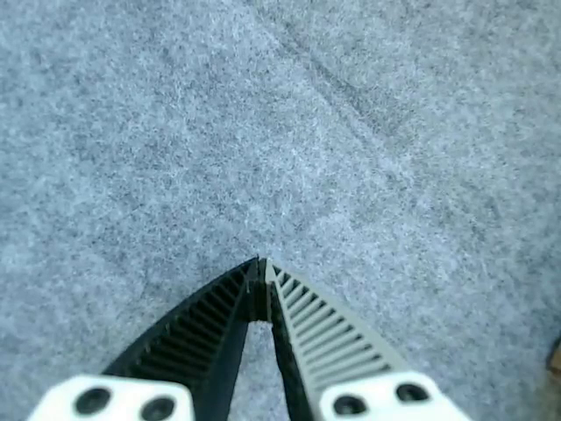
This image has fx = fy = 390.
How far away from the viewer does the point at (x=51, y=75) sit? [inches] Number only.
4.9

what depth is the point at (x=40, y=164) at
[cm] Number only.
12.3

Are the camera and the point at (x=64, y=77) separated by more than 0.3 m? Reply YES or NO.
NO

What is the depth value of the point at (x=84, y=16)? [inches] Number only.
5.0

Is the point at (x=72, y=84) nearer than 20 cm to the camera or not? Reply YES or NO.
YES

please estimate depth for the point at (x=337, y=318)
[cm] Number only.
9.3

